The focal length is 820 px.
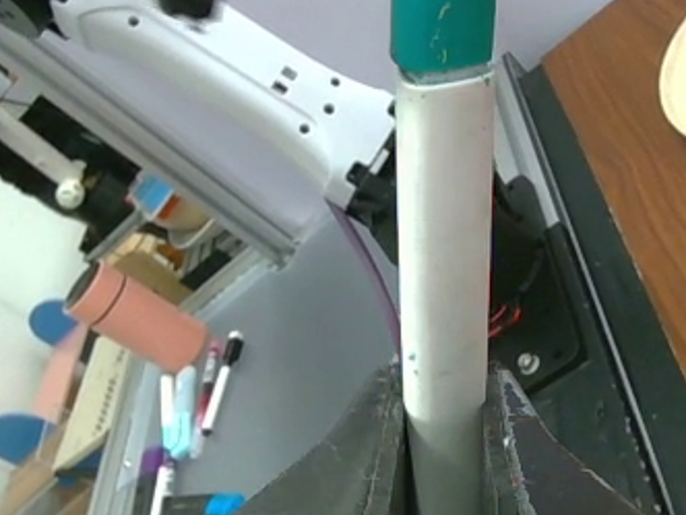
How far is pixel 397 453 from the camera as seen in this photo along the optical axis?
10.3 centimetres

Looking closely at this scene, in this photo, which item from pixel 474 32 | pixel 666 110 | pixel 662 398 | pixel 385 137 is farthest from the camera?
pixel 666 110

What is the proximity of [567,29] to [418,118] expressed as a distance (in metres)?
0.704

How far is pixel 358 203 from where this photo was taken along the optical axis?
485mm

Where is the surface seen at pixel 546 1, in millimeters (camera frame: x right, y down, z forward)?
(185, -233, 726)

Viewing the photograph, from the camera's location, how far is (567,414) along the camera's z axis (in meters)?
0.458

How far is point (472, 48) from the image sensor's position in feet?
0.306

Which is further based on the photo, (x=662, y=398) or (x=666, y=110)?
(x=666, y=110)

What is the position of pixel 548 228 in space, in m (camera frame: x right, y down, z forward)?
(0.147, -0.021, 0.570)

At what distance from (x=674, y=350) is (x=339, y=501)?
389mm

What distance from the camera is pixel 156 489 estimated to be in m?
0.759

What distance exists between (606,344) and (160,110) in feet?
1.635

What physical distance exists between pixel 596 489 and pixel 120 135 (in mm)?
752

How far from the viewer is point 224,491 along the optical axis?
0.691m

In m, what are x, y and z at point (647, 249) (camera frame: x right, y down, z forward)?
(0.190, -0.005, 0.489)

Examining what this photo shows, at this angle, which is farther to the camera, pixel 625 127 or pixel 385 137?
pixel 625 127

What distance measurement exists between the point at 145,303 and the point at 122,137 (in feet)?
0.574

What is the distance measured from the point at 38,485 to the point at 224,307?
170.6 centimetres

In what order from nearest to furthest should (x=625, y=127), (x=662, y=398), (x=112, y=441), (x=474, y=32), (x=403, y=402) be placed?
(x=474, y=32) < (x=403, y=402) < (x=662, y=398) < (x=625, y=127) < (x=112, y=441)

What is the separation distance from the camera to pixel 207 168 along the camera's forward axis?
2.717ft

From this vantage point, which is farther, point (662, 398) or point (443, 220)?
point (662, 398)

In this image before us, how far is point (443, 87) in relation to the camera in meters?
0.095

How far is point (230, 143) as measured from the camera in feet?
2.680
